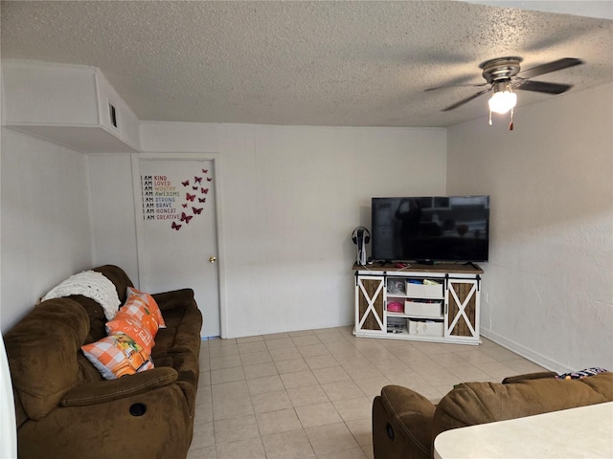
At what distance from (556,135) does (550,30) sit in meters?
1.61

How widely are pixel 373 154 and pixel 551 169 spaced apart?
6.06 feet

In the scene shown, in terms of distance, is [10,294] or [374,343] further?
[374,343]

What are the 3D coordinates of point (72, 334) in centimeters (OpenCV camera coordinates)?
(-124, 55, 201)

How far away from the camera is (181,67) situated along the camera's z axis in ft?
7.64

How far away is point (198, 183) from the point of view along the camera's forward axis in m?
4.11

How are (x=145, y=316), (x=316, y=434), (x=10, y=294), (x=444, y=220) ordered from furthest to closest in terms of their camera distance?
(x=444, y=220), (x=145, y=316), (x=316, y=434), (x=10, y=294)

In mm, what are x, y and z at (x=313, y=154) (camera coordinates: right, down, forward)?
(82, -859, 4336)

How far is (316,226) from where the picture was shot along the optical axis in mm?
4422

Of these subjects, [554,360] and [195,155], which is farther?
[195,155]

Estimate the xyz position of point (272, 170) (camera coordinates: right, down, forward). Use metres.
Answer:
(-0.38, -0.66, 4.24)

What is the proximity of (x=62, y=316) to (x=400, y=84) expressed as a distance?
2.65m

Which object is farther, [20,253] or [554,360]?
[554,360]

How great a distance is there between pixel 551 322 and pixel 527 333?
0.32 m

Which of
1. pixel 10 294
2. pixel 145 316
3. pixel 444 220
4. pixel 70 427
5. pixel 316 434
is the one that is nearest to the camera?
pixel 70 427

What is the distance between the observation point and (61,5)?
155 cm

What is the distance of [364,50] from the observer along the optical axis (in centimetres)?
211

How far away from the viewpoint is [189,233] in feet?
13.5

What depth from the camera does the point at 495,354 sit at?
12.1ft

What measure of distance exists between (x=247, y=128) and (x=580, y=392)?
3.64 m

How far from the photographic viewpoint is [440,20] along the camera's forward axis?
5.76 feet

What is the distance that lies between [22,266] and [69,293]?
33 cm

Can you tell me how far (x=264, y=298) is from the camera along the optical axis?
14.3ft
